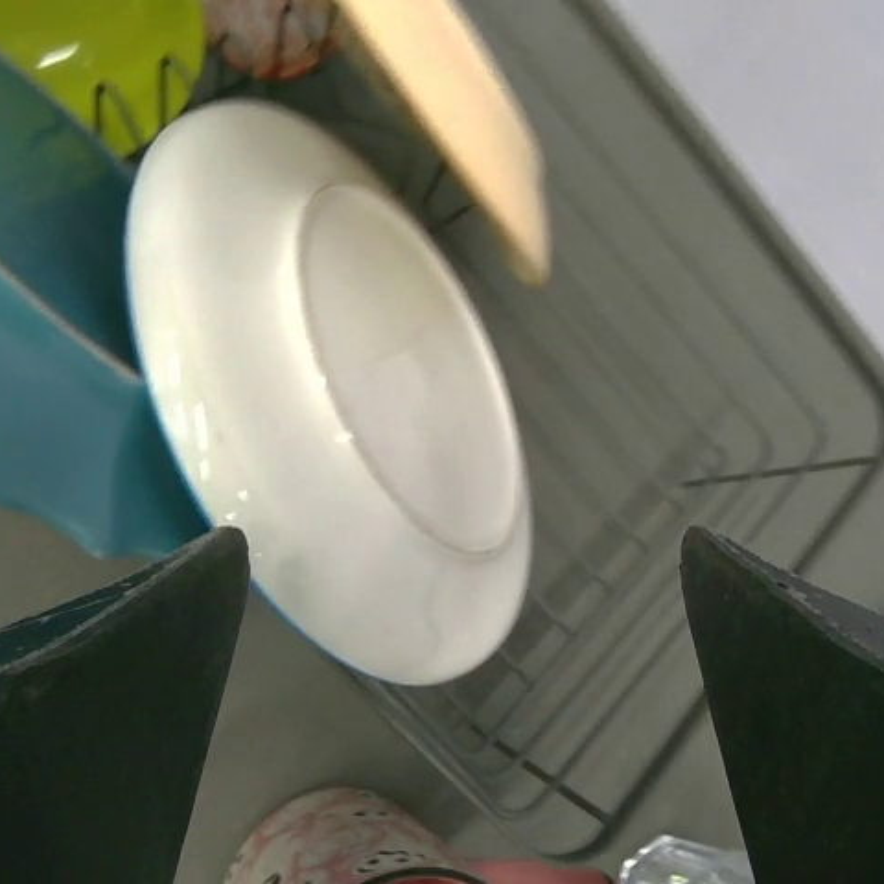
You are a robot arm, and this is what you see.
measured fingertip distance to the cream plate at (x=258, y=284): 8.9cm.
